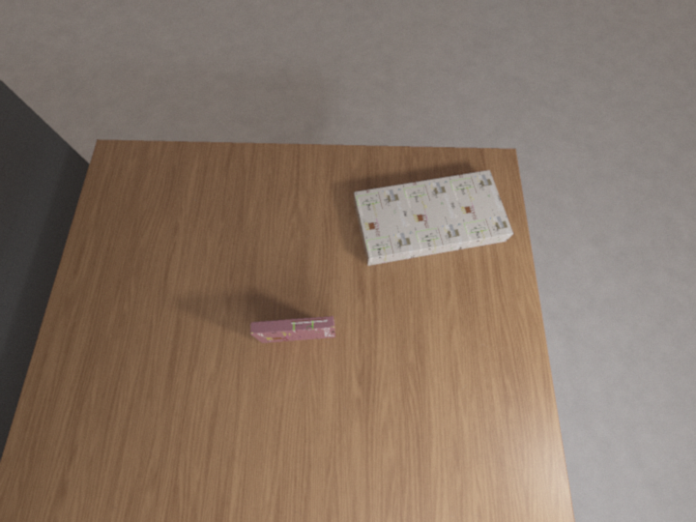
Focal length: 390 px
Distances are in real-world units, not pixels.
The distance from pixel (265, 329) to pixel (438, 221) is 0.346 m.
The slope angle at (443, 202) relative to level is 0°.
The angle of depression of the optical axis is 70°.
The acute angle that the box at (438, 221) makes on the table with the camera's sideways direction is 11°.
